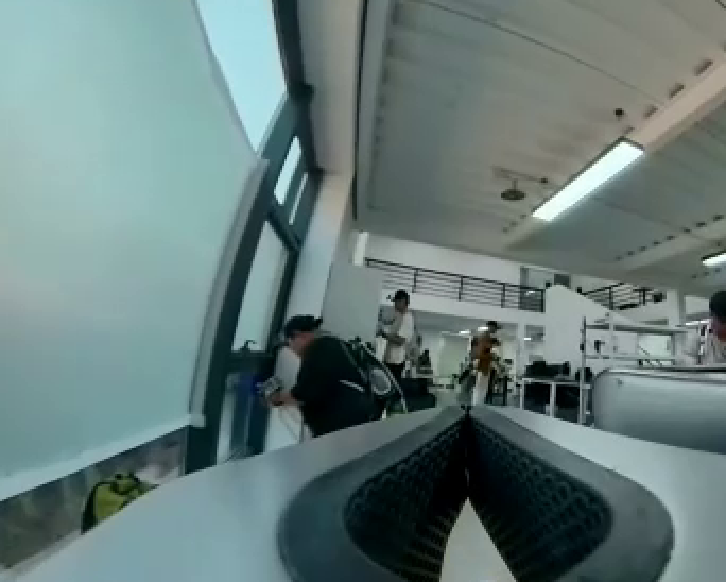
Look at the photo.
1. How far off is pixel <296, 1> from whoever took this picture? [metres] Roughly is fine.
1.2 meters.
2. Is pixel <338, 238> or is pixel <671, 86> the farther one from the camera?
Pixel <338, 238>.
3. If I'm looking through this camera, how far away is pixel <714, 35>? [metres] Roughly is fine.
0.7 meters.
